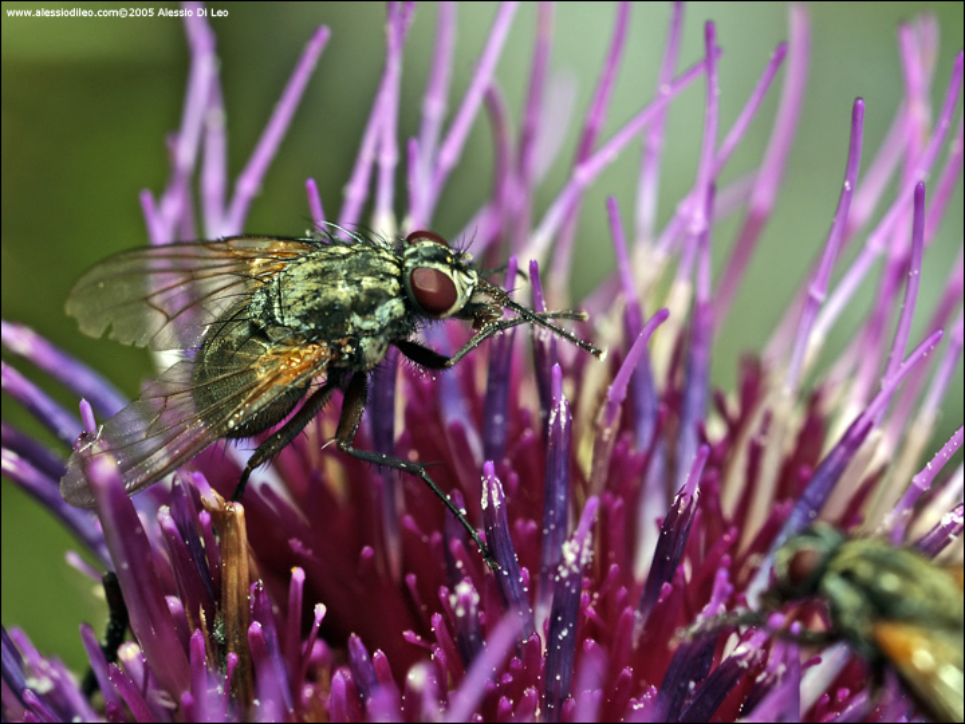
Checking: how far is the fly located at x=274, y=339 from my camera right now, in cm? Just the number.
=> 4.1
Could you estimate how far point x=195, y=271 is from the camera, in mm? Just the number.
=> 46
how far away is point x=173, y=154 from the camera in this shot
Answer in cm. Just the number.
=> 5.4
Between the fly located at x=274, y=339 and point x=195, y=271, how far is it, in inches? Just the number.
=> 0.2
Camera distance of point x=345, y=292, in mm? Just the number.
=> 41
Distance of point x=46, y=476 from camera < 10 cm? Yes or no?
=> Yes
